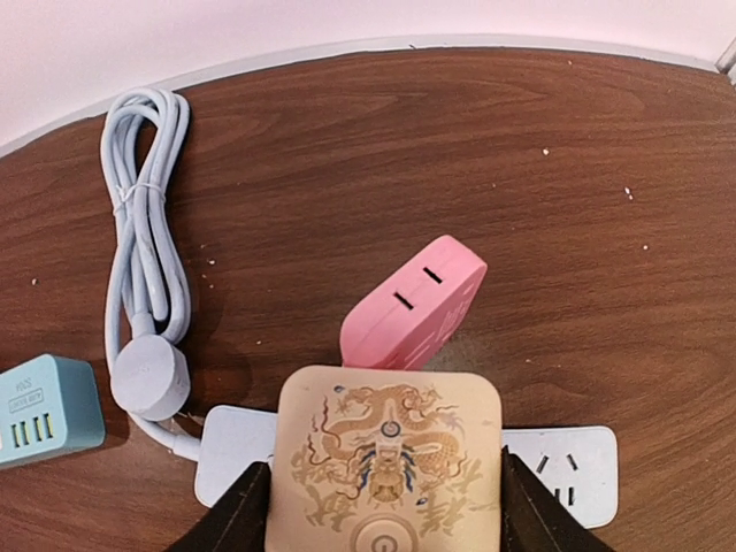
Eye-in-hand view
[request] What is the Euclidean distance between the point at (x=421, y=528) and the point at (x=680, y=135)? Give it in cm. A rough figure will do.
[reply] approx. 31 cm
[request] what is distance between the point at (x=320, y=322) and the point at (x=324, y=507)
Give it in cm. A rough figure will do.
[reply] approx. 11 cm
[request] I'd like the distance from the camera to the point at (x=320, y=322). Give it in cm. A rough figure will do.
[reply] approx. 18 cm
[request] Is the point at (x=680, y=135) further away from the camera than the point at (x=421, y=528)? (yes/no)
[reply] yes
[request] Camera-to-point at (x=648, y=99) range? Give it in cm. A rough figure will do.
[reply] approx. 23 cm
[request] What's farther from the viewpoint: the point at (x=324, y=507) or the point at (x=516, y=271)?
[reply] the point at (x=516, y=271)
